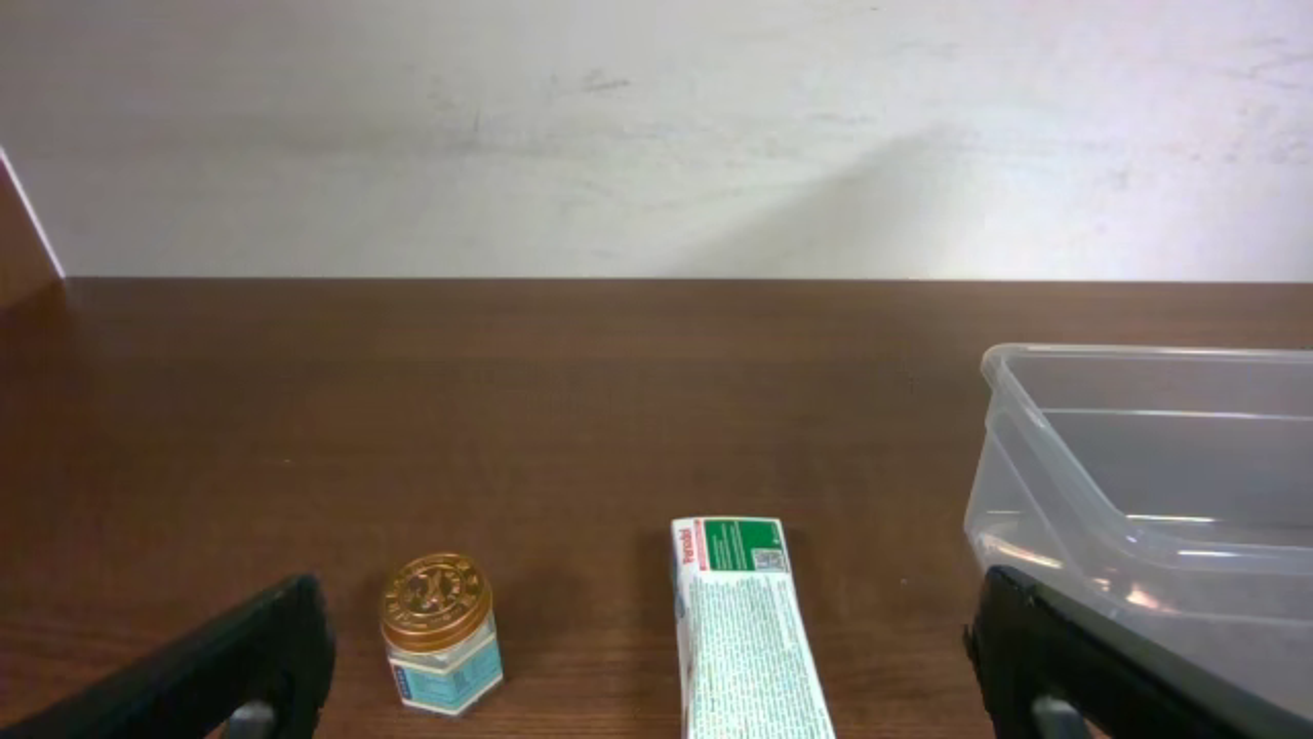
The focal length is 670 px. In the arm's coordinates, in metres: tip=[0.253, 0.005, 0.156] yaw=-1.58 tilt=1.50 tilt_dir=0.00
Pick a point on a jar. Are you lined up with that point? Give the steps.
Jar: pixel (440, 627)
Where the gripper would land if it went straight down: below the image
Error right in the image ≈ -0.076 m
Error up in the image ≈ 0.093 m
Image right, in the arm's axes = (cos(yaw), sin(yaw)) = (cos(-1.58), sin(-1.58)) = (-0.009, -1.000)
Image up, in the arm's axes = (-sin(yaw), cos(yaw)) = (1.000, -0.009)
Move = error right × image right + error up × image up = -0.076 × (-0.009, -1.000) + 0.093 × (1.000, -0.009) = (0.094, 0.075) m
Goal = tip + move = (0.253, 0.005) + (0.094, 0.075) = (0.347, 0.080) m
Length of the move = √(0.094² + 0.075²) = 0.120 m
Lined up (within 0.02 m)? 0.120 ≥ 0.02, so no
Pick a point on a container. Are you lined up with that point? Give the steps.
Container: pixel (1141, 493)
Where the gripper would land if it went straight down: below the image
Error right in the image ≈ 0.254 m
Error up in the image ≈ 0.202 m
Image right, in the arm's axes = (cos(yaw), sin(yaw)) = (cos(-1.58), sin(-1.58)) = (-0.009, -1.000)
Image up, in the arm's axes = (-sin(yaw), cos(yaw)) = (1.000, -0.009)
Move = error right × image right + error up × image up = 0.254 × (-0.009, -1.000) + 0.202 × (1.000, -0.009) = (0.200, -0.256) m
Goal = tip + move = (0.253, 0.005) + (0.200, -0.256) = (0.453, -0.251) m
Length of the move = √(0.200² + (-0.256)²) = 0.325 m
Lined up (within 0.02 m)? 0.325 ≥ 0.02, so no
